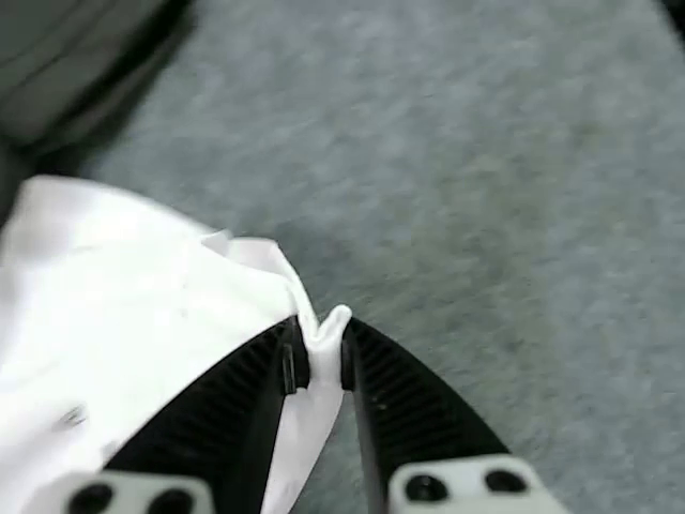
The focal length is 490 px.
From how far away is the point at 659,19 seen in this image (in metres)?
0.236

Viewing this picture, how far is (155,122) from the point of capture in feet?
0.589

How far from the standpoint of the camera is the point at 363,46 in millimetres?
198

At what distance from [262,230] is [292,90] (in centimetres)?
5.6

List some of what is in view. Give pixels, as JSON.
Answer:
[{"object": "white shirt", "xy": [130, 311]}]

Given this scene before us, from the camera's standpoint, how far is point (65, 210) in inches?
6.54

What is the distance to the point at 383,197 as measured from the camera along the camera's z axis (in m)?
0.204

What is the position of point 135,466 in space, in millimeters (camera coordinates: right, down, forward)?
(-31, 34, 77)

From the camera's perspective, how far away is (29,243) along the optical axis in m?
0.163

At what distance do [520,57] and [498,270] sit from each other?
9.6cm

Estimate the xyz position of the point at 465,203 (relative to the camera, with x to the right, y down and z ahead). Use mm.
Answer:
(60, -21, 215)

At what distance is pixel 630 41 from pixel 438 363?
0.180 meters

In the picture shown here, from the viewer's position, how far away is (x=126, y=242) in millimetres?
167

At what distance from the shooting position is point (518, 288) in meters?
0.220

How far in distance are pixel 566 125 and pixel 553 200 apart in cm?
3.6

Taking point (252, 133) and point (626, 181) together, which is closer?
point (252, 133)
